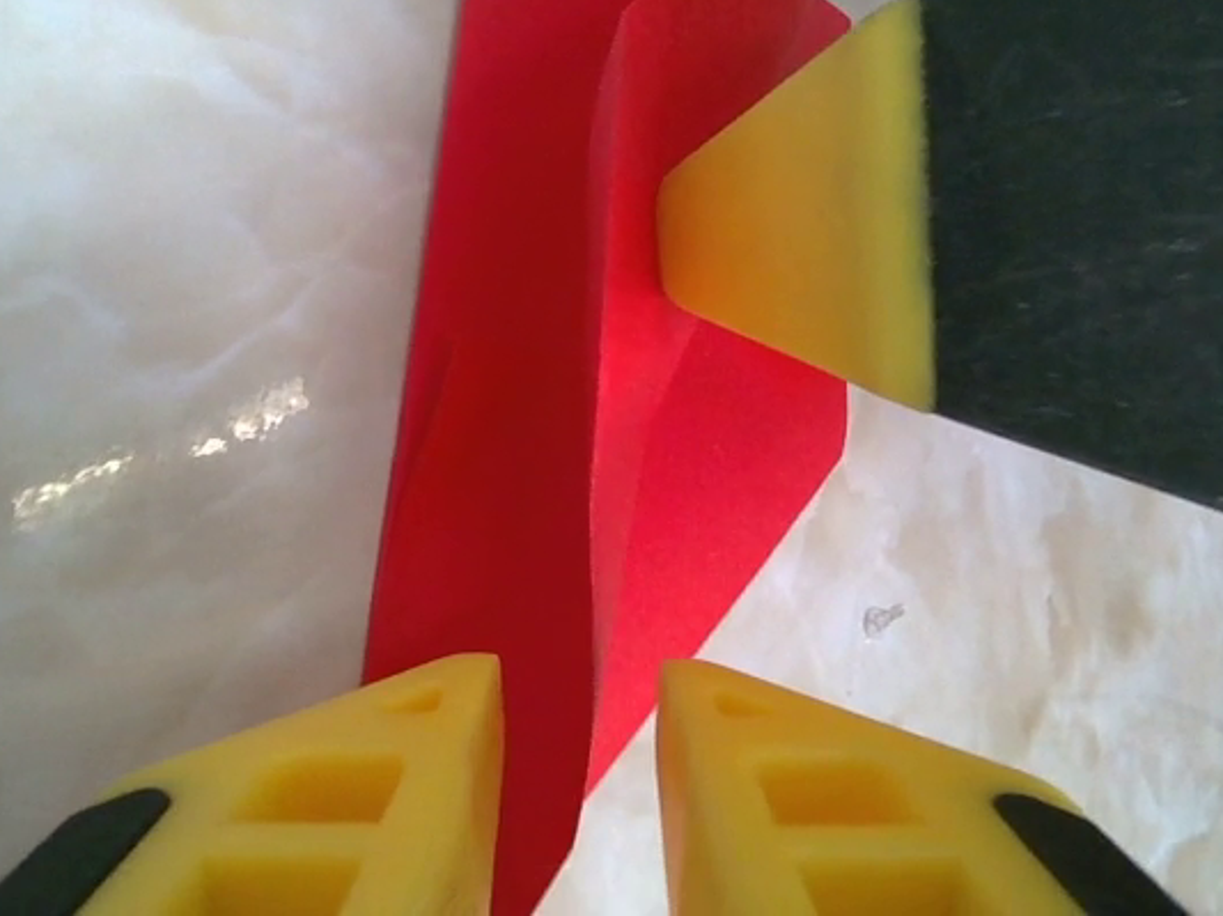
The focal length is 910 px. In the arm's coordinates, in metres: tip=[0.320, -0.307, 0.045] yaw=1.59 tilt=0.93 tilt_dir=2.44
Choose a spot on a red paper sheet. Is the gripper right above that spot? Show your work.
Red paper sheet: at (606, 458)
Going straight down, the gripper lands at: (432, 672)
Gap right in the picture ≈ 0.024 m
Gap up in the picture ≈ 0.029 m
Picture right, in the arm's axes = (cos(yaw), sin(yaw)) = (cos(1.59), sin(1.59)) = (-0.019, 1.000)
Picture up, in the arm's axes = (-sin(yaw), cos(yaw)) = (-1.000, -0.019)
Move = gap right × picture right + gap up × picture up = 0.024 × (-0.019, 1.000) + 0.029 × (-1.000, -0.019) = (-0.029, 0.023) m
New position = tip + move = (0.320, -0.307) + (-0.029, 0.023) = (0.291, -0.284) m
Distance to move = √((-0.029)² + 0.023²) = 0.037 m
Lined up (within 0.02 m)? 0.037 ≥ 0.02, so no
